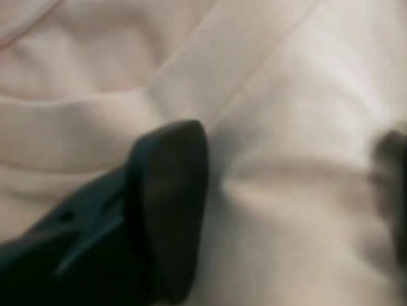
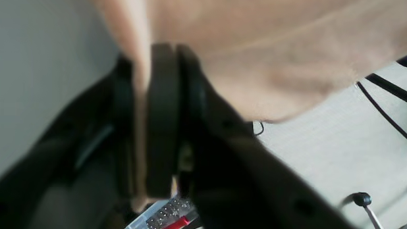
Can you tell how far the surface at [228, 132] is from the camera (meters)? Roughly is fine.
0.08m

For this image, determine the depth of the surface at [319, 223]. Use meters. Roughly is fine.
0.06m

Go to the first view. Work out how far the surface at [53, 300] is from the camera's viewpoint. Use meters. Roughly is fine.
0.07m

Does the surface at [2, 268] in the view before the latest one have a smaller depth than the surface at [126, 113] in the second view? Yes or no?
yes

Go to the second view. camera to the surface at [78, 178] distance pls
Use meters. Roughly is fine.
0.08m

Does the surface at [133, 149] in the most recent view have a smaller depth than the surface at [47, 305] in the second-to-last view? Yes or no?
no

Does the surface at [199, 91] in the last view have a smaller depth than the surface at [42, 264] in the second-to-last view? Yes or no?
no

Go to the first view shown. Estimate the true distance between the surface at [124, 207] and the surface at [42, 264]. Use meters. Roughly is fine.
0.02m

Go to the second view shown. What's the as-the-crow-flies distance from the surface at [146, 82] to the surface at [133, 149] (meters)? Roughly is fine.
0.02m

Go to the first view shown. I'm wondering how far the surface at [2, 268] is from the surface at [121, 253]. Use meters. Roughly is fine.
0.02m

